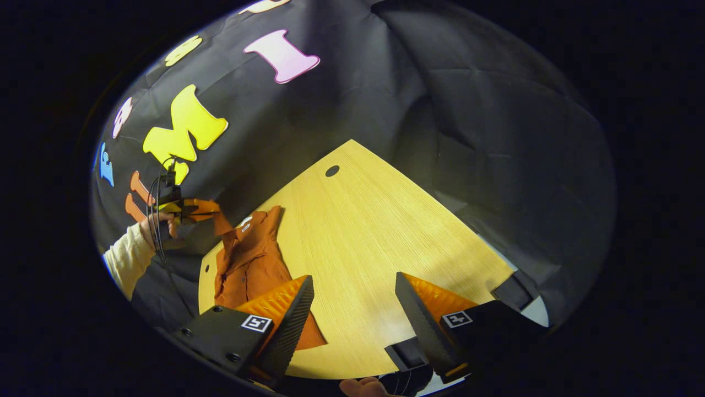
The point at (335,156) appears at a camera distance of 65.7 centimetres.
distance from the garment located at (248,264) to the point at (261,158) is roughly 42.6 centimetres
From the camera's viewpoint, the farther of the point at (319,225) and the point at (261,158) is the point at (261,158).
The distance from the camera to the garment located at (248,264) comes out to 46.5 centimetres.
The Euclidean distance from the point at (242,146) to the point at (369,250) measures 55.5 centimetres.
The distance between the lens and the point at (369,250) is 32.6 centimetres.
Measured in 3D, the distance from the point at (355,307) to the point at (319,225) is 25.2 centimetres.
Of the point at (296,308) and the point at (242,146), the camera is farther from the point at (242,146).
